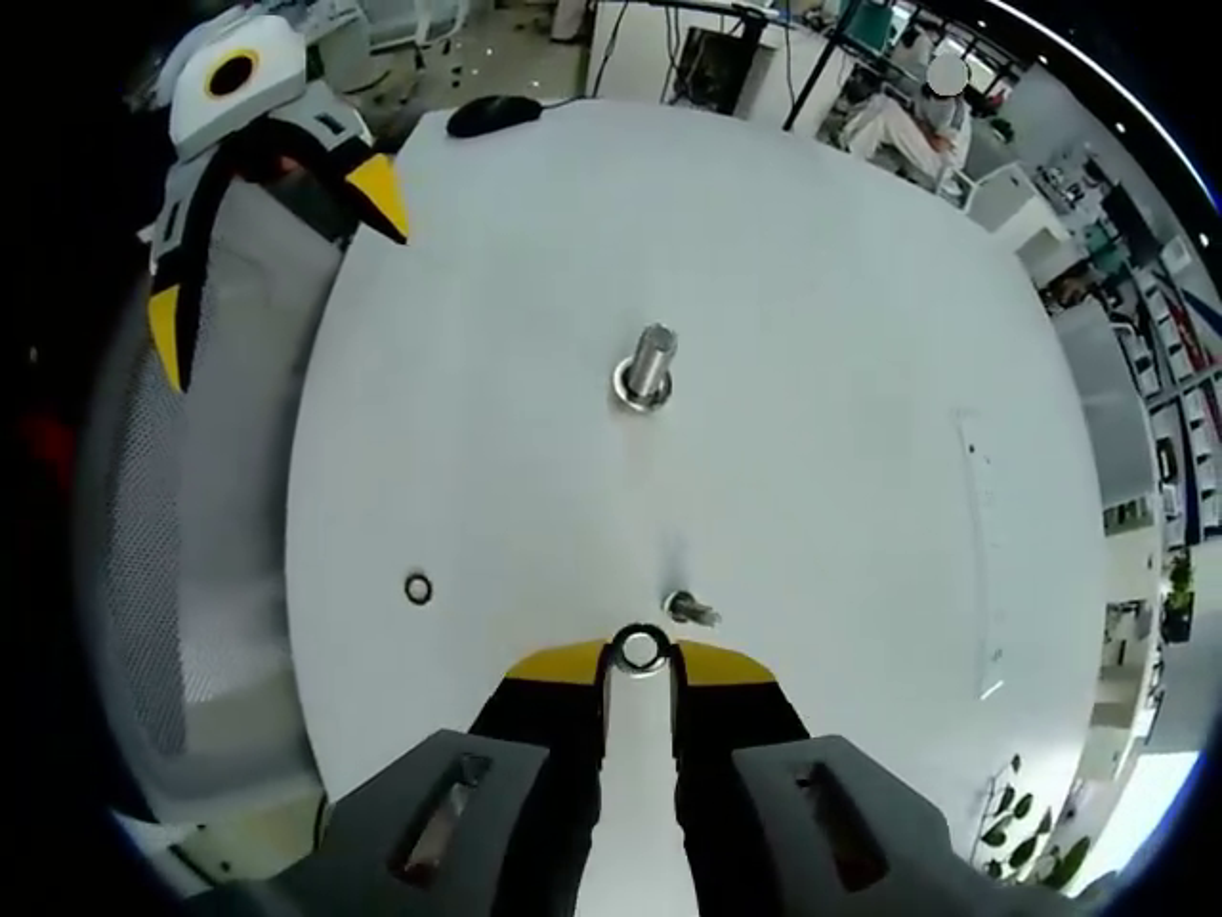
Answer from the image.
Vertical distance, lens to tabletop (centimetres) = 23
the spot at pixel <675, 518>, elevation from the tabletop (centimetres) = 0
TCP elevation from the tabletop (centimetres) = 9
